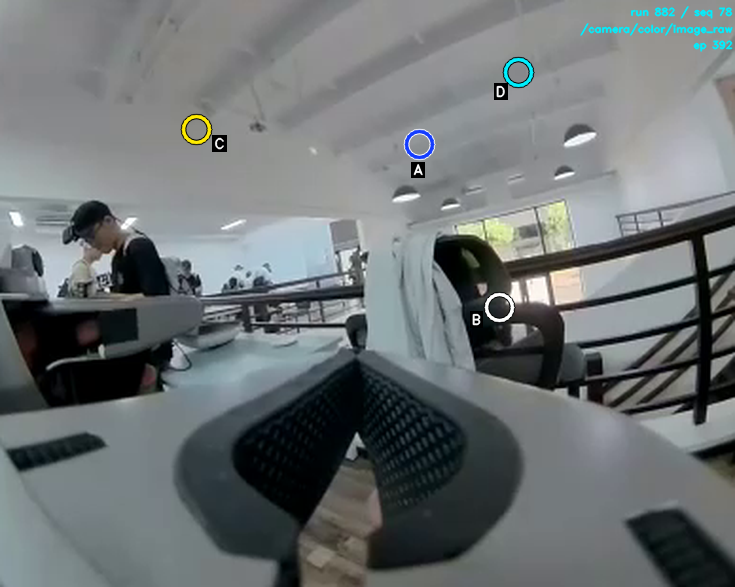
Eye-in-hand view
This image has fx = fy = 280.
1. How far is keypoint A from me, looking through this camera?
Roughly 489 cm from the viewpoint.
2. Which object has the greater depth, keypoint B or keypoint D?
Keypoint D is further away.
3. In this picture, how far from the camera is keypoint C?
It's roughly 318 cm from the lens.
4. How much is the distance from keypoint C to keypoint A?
It's about 392 cm.
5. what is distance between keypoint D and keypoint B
I get 439 cm.
